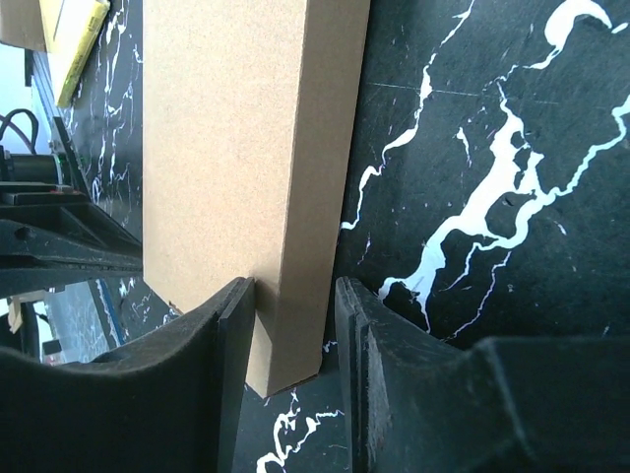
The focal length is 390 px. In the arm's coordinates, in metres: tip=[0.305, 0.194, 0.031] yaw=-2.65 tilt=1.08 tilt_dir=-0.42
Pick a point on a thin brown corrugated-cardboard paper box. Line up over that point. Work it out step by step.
Thin brown corrugated-cardboard paper box: at (252, 81)
Where the gripper would land: (294, 283)
Gap right in the image ≈ -0.006 m
Gap up in the image ≈ 0.074 m
Image right, in the arm's axes = (cos(yaw), sin(yaw)) = (cos(-2.65), sin(-2.65)) = (-0.882, -0.472)
Image up, in the arm's axes = (-sin(yaw), cos(yaw)) = (0.472, -0.882)
Move = gap right × image right + gap up × image up = -0.006 × (-0.882, -0.472) + 0.074 × (0.472, -0.882) = (0.040, -0.062) m
Goal = tip + move = (0.305, 0.194) + (0.040, -0.062) = (0.345, 0.132) m
Length of the move = √(0.040² + (-0.062)²) = 0.074 m
Already lined up (within 0.02 m)? 0.074 ≥ 0.02, so no
